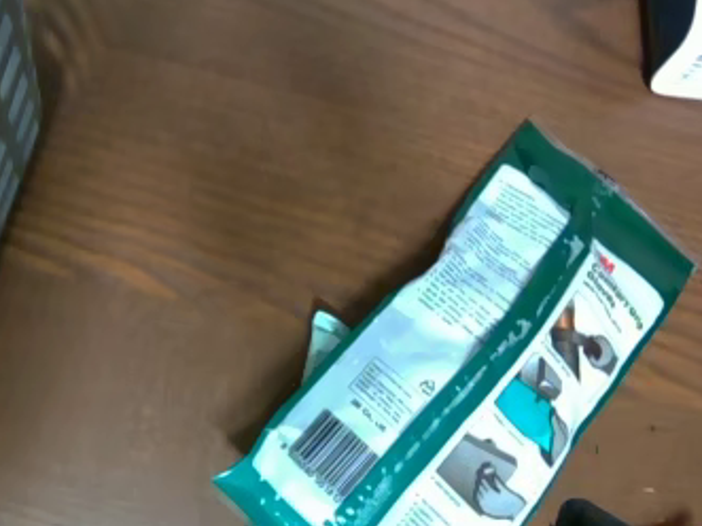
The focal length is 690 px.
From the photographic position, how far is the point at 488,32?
0.47 metres

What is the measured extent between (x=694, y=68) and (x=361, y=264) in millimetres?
242

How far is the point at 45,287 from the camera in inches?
14.37

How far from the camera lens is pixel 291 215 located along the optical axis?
40.8cm

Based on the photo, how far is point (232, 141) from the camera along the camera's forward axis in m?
0.41

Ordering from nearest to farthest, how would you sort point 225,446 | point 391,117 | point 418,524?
point 418,524 → point 225,446 → point 391,117

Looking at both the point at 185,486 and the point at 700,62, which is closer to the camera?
the point at 185,486

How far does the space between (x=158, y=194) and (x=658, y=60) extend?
1.079 ft

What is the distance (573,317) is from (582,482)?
0.323 feet

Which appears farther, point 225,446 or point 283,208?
point 283,208

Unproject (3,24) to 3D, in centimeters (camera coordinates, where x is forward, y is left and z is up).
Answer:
(25.5, 13.4, 9.3)

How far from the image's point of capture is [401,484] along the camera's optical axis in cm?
34.2

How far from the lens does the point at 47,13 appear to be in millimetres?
403

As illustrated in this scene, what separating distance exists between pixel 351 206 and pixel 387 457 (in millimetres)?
152

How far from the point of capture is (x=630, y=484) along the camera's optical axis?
0.42 metres

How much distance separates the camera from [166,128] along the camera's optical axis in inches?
15.88

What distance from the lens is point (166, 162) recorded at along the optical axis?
39.8 centimetres

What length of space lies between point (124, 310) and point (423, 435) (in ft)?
0.57

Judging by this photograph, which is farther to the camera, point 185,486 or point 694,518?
point 694,518

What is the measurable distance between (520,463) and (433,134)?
0.20 meters

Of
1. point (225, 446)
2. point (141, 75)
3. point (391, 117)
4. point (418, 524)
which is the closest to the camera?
point (418, 524)

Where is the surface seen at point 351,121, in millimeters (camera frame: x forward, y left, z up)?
(431, 2, 86)

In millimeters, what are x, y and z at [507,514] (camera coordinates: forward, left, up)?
(359, -79, -129)
